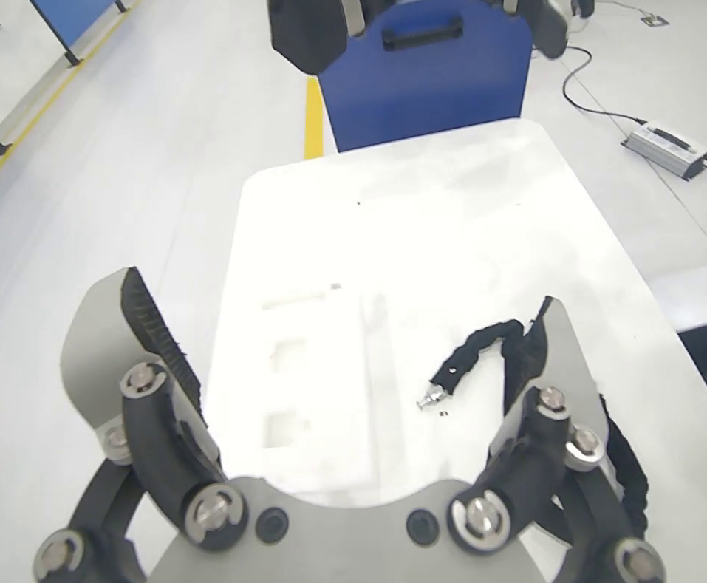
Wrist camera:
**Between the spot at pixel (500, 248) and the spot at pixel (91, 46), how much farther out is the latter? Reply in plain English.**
Along the optical axis, the spot at pixel (91, 46) is offset behind the spot at pixel (500, 248) by 2.94 metres.

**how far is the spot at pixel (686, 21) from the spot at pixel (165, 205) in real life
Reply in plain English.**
The spot at pixel (686, 21) lies at a distance from the spot at pixel (165, 205) of about 3.08 metres.

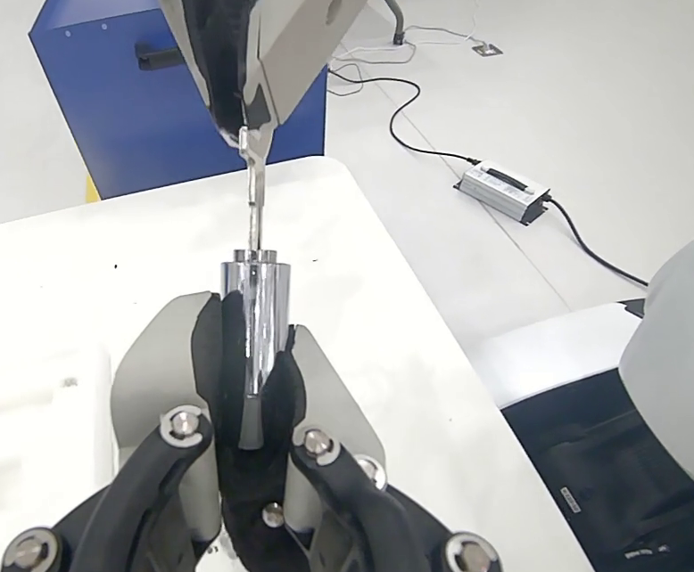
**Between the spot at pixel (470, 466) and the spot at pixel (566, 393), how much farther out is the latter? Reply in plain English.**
Along the optical axis, the spot at pixel (566, 393) is offset behind the spot at pixel (470, 466) by 0.36 metres.

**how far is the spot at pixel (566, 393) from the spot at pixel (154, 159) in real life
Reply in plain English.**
The spot at pixel (566, 393) lies at a distance from the spot at pixel (154, 159) of about 0.78 metres.

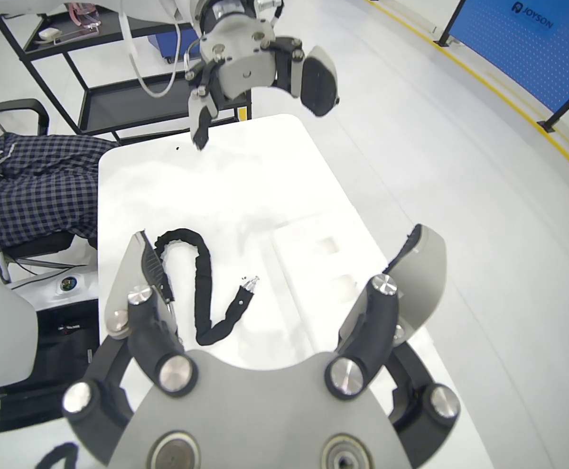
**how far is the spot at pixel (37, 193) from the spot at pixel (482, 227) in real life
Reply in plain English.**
The spot at pixel (37, 193) lies at a distance from the spot at pixel (482, 227) of about 2.01 metres.

